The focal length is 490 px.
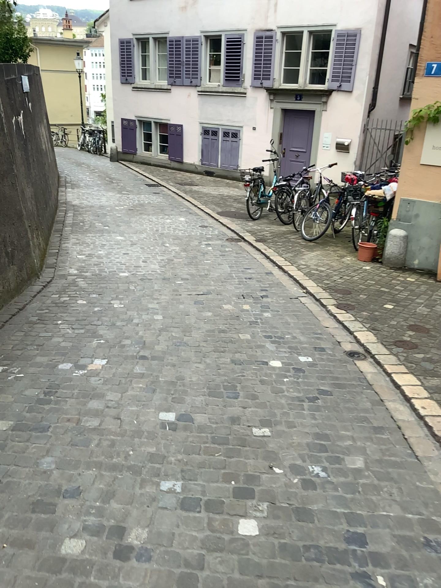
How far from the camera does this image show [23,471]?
227 centimetres

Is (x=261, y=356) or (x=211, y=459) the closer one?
(x=211, y=459)

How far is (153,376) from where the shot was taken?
331cm

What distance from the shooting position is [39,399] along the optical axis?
2.91 metres

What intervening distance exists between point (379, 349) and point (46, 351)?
2.62 m

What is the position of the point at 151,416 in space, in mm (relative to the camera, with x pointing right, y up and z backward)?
(-393, -742, -2826)

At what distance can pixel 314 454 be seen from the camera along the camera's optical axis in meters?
2.59

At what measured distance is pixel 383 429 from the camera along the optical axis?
289cm

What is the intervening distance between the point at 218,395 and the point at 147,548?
133 centimetres

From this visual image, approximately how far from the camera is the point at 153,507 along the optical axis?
6.91 ft

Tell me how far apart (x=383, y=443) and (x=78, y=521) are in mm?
1682

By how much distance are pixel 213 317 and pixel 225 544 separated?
8.75 ft

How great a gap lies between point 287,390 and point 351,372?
63 centimetres

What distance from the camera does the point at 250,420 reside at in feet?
9.43

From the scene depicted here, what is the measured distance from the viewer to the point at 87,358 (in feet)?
11.5

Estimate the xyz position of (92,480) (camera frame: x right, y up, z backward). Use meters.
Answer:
(-0.59, -0.88, -2.24)

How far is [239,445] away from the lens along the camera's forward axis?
2.62 m

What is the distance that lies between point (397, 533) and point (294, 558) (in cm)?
50

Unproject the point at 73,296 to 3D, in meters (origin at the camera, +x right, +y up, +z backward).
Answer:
(-1.42, -0.08, -4.75)
